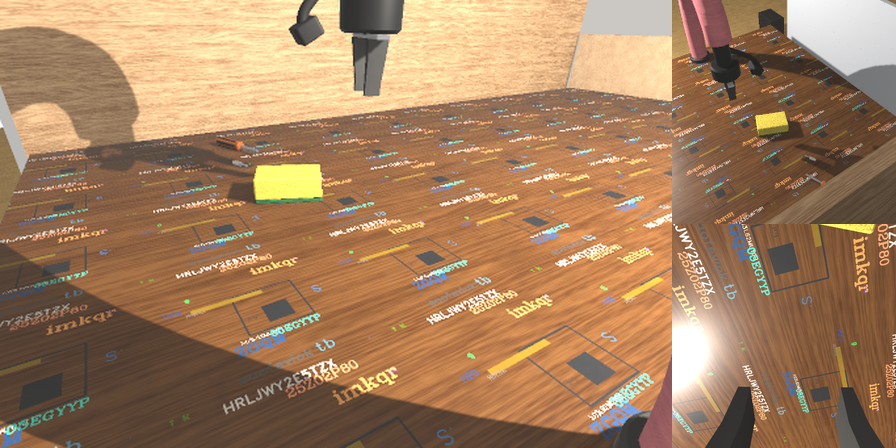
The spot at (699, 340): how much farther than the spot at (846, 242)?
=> About 6.6 cm
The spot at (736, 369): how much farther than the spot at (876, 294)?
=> About 6.2 cm
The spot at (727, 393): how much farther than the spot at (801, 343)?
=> About 4.9 cm
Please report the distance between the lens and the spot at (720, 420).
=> About 35.0 cm
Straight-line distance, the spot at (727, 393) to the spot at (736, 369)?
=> About 4.9 cm
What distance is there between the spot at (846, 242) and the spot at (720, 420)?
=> About 30.9 cm
